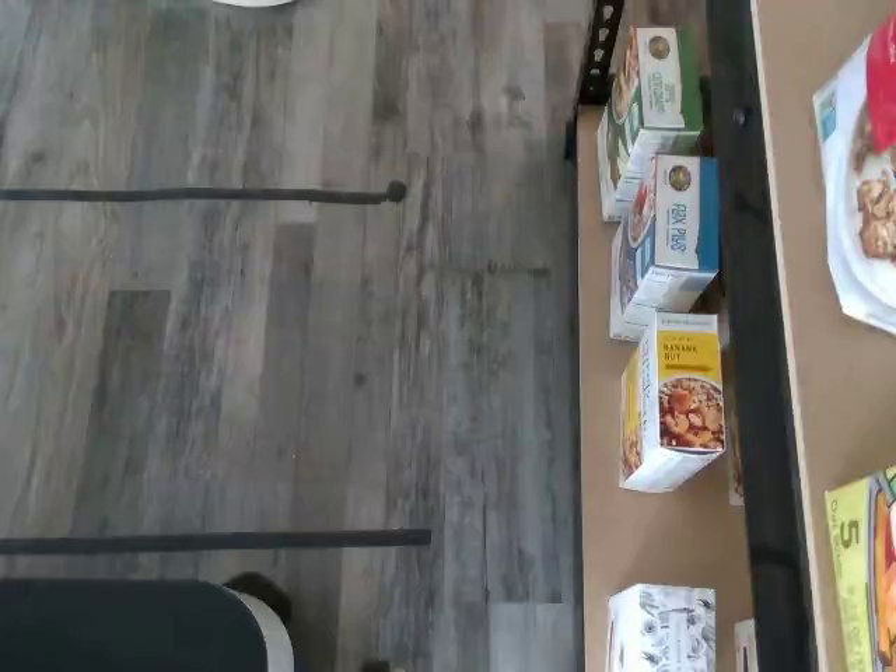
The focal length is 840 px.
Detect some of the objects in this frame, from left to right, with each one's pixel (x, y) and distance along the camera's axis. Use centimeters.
white patterned box: [651, 627]; 71.7 cm
green and white cereal box: [654, 107]; 86.0 cm
blue and white cereal box: [665, 252]; 81.8 cm
yellow food box: [674, 423]; 76.0 cm
black metal shelf: [773, 508]; 32.0 cm
white and red food bag: [856, 111]; 29.7 cm
yellow food box: [861, 514]; 26.1 cm

